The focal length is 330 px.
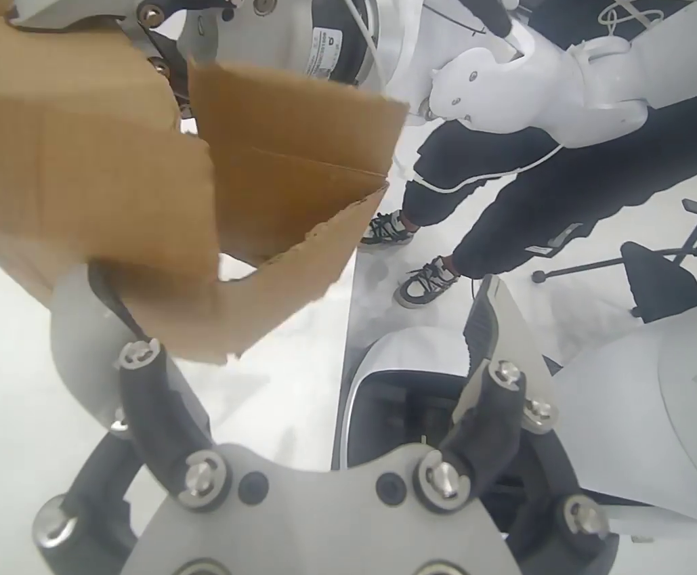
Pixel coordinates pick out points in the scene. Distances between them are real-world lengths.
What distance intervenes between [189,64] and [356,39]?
9.2 centimetres

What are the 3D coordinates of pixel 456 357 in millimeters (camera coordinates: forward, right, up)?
(863, 276, -178)

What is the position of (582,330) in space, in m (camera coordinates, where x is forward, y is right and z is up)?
(1.552, 1.082, -0.201)

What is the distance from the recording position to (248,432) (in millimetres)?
344

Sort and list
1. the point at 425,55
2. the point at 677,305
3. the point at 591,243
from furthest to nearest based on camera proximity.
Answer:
the point at 591,243, the point at 677,305, the point at 425,55

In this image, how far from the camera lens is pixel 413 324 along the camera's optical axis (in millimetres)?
1276

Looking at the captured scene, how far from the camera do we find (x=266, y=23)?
137 mm

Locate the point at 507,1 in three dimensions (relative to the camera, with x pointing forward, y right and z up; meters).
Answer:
(2.528, 1.359, 2.411)

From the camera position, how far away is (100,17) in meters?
0.109

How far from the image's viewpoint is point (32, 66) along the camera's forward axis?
8.2cm

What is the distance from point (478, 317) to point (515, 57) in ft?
0.758

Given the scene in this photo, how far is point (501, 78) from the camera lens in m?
0.241

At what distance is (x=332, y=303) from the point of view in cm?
44.3

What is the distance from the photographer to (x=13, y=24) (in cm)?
8.9

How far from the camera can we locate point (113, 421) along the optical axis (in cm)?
7.3

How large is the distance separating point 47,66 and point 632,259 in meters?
1.628

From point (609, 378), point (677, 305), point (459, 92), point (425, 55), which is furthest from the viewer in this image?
point (677, 305)

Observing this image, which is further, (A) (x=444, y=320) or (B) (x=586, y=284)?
(B) (x=586, y=284)

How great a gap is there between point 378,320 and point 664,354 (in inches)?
37.14

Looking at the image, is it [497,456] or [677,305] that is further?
[677,305]

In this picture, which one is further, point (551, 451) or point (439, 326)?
point (439, 326)

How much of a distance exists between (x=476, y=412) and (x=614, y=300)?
2.109m

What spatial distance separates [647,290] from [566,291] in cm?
45.8
